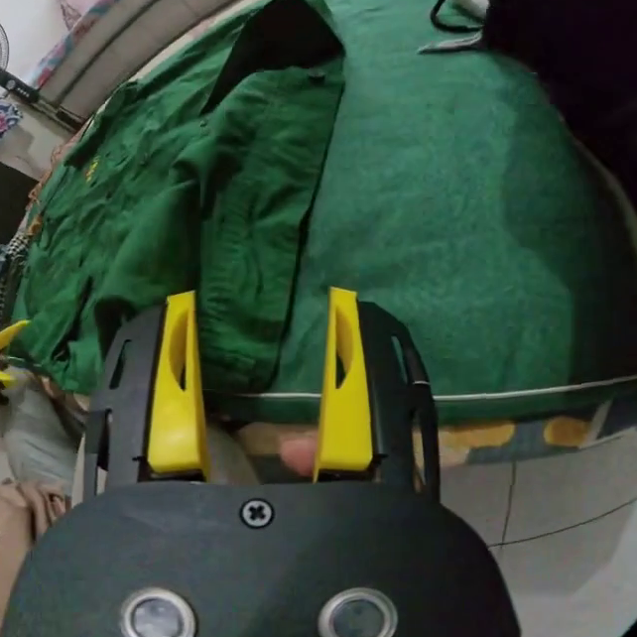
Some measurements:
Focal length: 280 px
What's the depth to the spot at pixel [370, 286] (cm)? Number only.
18.9
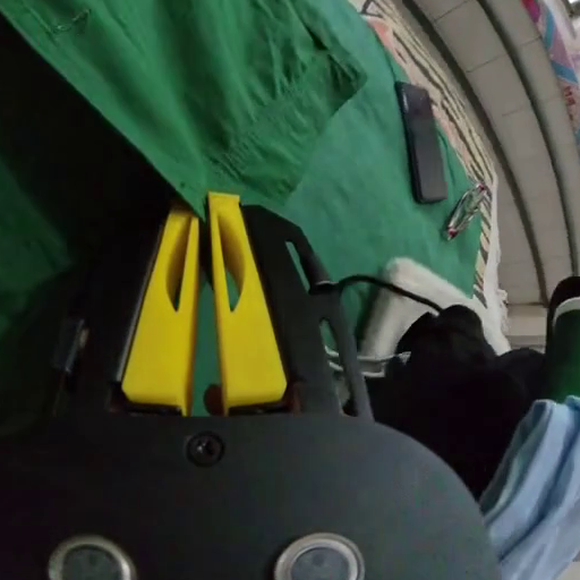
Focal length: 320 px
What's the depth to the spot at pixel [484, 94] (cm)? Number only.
104.6
